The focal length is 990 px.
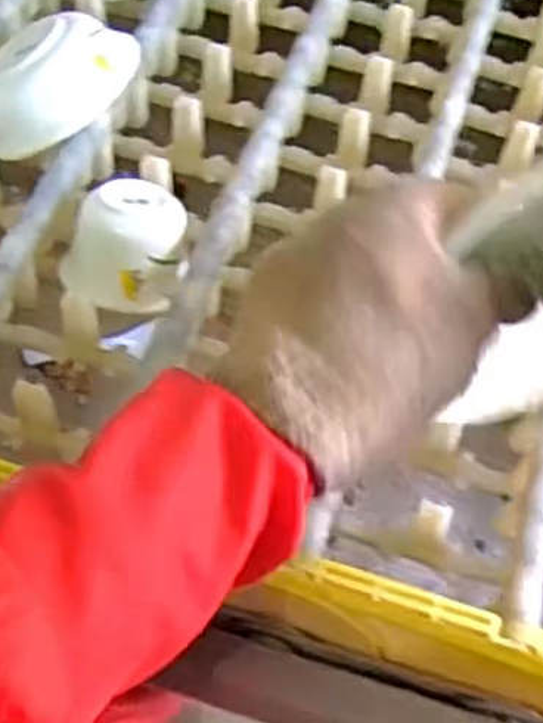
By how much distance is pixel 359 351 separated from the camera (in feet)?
1.13

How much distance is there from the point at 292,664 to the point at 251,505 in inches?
4.95

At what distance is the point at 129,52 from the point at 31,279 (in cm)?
15.9

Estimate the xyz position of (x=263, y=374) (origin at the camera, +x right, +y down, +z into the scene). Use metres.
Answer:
(-0.003, 0.004, 0.345)

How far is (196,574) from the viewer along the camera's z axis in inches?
12.87

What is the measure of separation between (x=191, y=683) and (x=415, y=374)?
0.546 feet

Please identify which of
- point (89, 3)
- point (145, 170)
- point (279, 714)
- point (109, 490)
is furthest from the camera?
point (89, 3)

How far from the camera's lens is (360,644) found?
0.42 metres

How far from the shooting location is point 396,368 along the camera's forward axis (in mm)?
346

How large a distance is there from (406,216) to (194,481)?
0.408 feet

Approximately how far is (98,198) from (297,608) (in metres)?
0.27

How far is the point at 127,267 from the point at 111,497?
259mm

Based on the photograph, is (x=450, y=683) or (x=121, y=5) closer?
(x=450, y=683)

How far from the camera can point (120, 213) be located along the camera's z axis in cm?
55.4

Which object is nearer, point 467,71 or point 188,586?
point 188,586

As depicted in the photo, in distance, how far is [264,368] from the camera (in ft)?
1.13

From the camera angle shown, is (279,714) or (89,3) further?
(89,3)

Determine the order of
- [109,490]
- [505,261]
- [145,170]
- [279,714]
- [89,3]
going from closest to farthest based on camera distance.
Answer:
[109,490] < [505,261] < [279,714] < [145,170] < [89,3]

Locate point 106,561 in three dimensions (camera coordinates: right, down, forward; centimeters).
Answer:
(-5.1, 6.2, 30.9)

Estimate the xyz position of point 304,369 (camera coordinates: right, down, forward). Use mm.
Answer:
(12, 3, 343)

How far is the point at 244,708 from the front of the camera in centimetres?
41.3

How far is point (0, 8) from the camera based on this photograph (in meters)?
0.67

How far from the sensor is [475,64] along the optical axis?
25.99 inches
